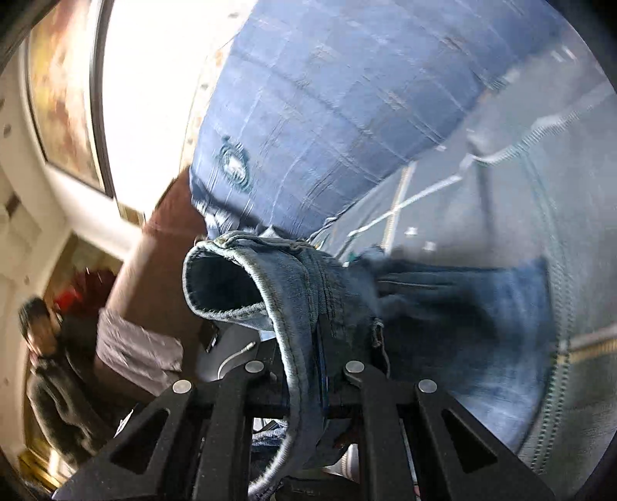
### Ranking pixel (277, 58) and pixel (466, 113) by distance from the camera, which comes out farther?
pixel (277, 58)

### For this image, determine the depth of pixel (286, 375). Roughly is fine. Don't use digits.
eight centimetres

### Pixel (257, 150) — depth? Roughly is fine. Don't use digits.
fifty-one centimetres

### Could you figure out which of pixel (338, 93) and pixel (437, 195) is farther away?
pixel (338, 93)

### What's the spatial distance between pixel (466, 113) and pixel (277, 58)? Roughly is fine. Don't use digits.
thirty-five centimetres

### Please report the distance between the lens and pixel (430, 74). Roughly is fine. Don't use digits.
twenty-four centimetres

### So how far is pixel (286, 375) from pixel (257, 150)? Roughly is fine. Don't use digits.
fifty-four centimetres

